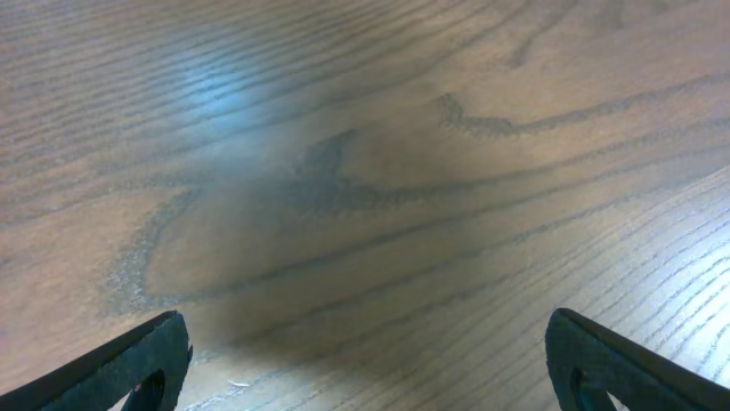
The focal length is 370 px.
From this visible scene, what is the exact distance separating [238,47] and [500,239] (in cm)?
16.1

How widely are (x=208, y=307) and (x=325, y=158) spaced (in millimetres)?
84

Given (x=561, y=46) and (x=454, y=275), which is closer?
(x=454, y=275)

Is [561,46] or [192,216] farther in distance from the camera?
[561,46]

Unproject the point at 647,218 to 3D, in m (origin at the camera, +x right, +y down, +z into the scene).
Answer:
(0.147, 0.008, 0.189)

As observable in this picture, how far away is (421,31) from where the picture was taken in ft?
0.66

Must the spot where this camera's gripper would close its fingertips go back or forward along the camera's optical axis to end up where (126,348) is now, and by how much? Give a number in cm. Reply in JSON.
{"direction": "back", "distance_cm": 2.1}

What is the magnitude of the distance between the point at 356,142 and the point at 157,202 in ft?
0.31

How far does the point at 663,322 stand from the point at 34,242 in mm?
285

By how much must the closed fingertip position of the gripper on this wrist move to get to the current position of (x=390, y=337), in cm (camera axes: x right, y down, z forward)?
(1.3, 2.3, 6.5)

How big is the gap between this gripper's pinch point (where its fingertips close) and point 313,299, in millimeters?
69

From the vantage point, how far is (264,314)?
15.6cm

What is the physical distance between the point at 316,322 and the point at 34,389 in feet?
0.34

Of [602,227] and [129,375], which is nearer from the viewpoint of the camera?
[129,375]

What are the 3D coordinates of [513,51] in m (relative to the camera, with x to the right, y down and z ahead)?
(0.085, -0.085, 0.206)

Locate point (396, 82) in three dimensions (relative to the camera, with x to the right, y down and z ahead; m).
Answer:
(0.018, -0.063, 0.192)

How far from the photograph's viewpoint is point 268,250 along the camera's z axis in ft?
0.54

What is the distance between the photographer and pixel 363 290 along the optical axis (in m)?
0.16

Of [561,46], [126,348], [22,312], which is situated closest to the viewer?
[126,348]

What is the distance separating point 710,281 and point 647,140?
7.7 centimetres

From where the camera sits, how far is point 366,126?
0.18m

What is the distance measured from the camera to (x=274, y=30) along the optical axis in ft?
0.63

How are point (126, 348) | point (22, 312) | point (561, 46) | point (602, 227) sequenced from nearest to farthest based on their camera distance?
1. point (126, 348)
2. point (22, 312)
3. point (602, 227)
4. point (561, 46)

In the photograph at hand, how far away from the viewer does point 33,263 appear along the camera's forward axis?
0.15m

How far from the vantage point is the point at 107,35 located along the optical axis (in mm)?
181

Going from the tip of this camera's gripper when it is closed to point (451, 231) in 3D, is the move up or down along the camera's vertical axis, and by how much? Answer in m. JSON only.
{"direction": "up", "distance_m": 0.022}

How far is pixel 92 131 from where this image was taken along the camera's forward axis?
0.17 meters
